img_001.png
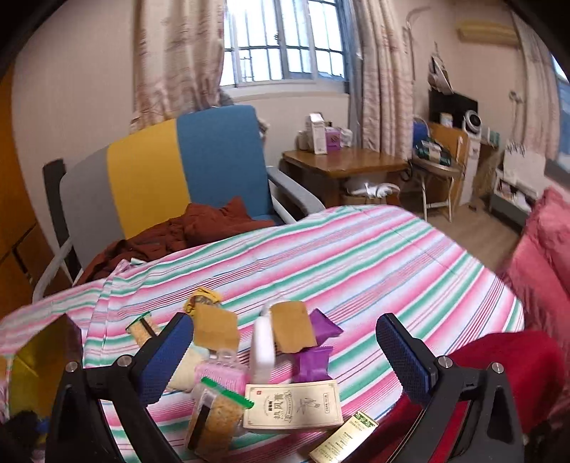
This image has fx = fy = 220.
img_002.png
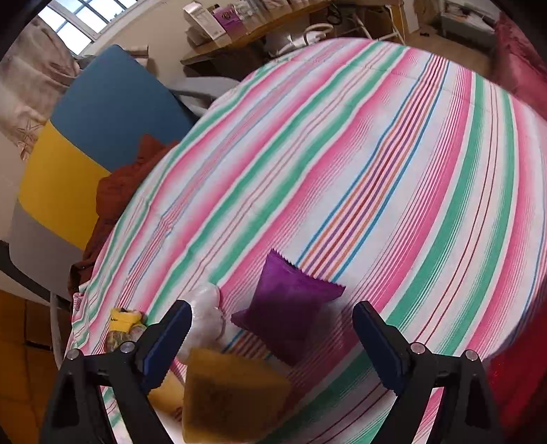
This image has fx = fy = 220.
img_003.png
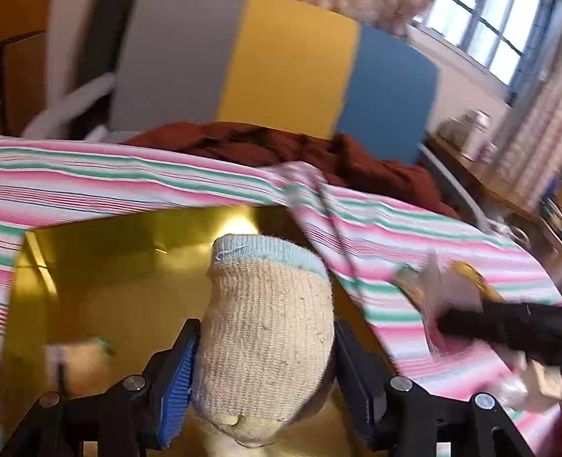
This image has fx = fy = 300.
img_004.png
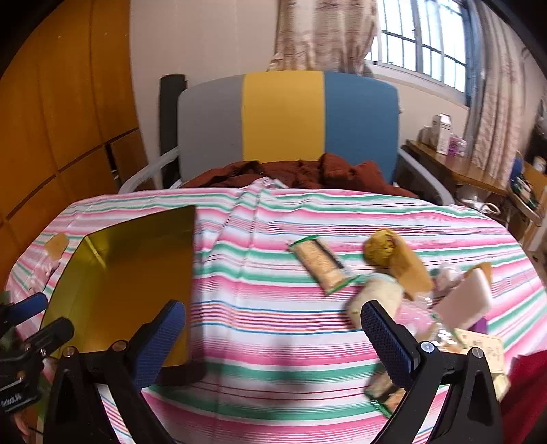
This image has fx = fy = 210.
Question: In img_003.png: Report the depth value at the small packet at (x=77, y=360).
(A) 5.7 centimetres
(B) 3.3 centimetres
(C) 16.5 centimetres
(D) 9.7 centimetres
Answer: C

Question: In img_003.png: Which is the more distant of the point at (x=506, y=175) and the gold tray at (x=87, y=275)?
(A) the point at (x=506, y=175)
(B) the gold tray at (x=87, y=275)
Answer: A

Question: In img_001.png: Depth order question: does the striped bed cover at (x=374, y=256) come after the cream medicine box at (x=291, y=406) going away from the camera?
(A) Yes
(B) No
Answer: A

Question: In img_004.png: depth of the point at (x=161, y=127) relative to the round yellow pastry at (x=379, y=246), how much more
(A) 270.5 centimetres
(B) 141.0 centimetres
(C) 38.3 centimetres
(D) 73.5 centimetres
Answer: D

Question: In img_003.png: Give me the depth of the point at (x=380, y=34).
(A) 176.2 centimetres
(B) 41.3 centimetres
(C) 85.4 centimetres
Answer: C

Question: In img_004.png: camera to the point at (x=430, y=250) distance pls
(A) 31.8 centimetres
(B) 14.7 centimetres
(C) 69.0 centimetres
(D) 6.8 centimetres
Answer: A

